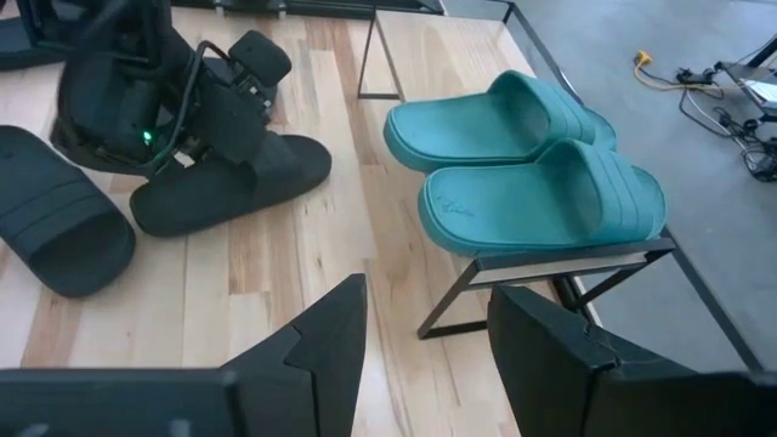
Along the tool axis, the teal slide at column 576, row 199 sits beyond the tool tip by 244 mm.
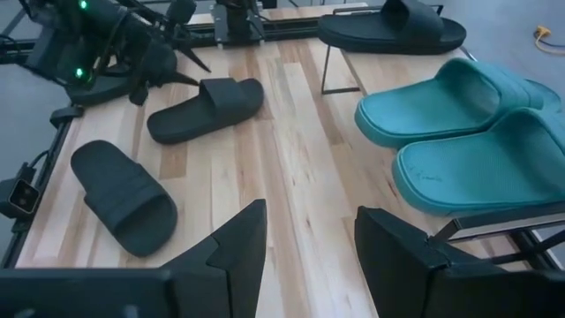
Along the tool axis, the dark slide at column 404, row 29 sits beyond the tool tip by 381 mm.
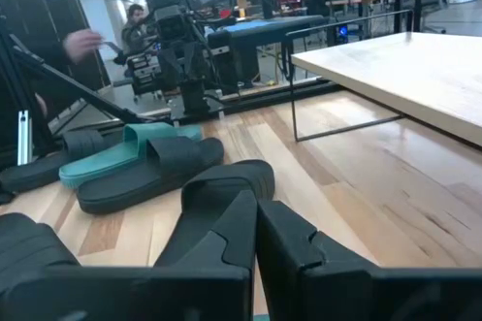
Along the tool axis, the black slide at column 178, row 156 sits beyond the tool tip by 337 mm.
